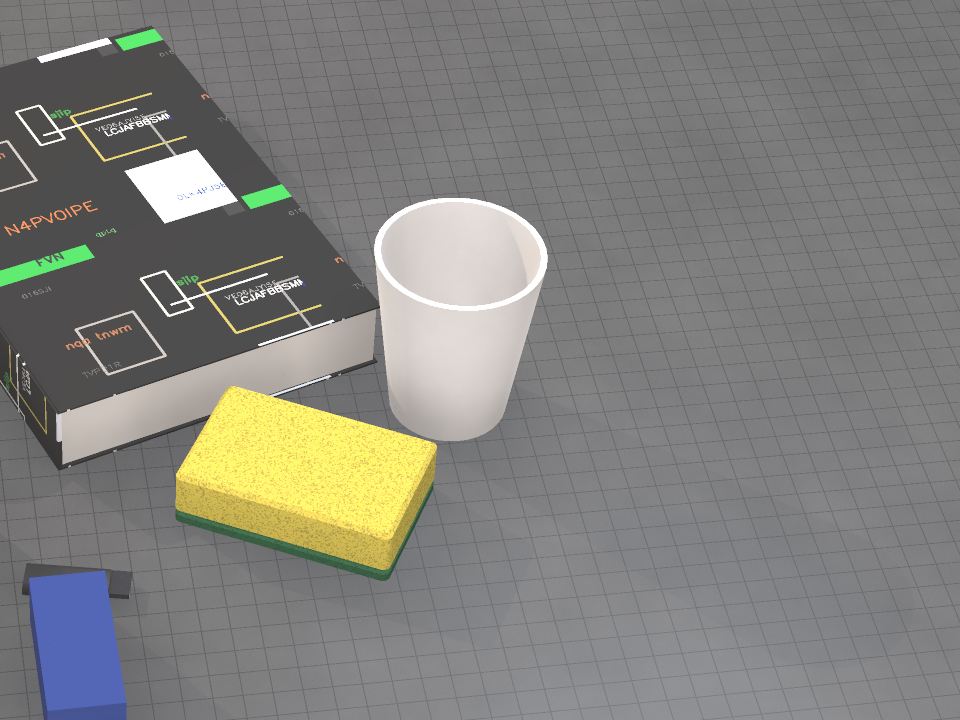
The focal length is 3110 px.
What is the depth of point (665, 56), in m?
1.671
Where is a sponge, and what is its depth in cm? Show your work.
Pixel: (306, 482)
Opposite edges: (191, 448), (419, 515)
Span in the image = √((419 − 191)² + (515 − 448)²) = 238 px
True span ≈ 10.6 cm
Depth = focal length × true span / span in the image = 3110 × 10.6 / 238 = 138.5 cm
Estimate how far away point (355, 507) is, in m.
1.360
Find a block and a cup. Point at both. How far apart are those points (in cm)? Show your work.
Block: pixel (76, 648), depth ≈ 129.0 cm
Cup: pixel (454, 345), depth ≈ 138.6 cm
Offset in the image plane ≈ 20.1 cm
Depth offset = 138.6 − 129.0 = 9.6 cm
Straight-line distance = √(offset in the image plane² + depth offset²) = √(20.1² + 9.6²) = 22.3 cm
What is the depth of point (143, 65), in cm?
157.2
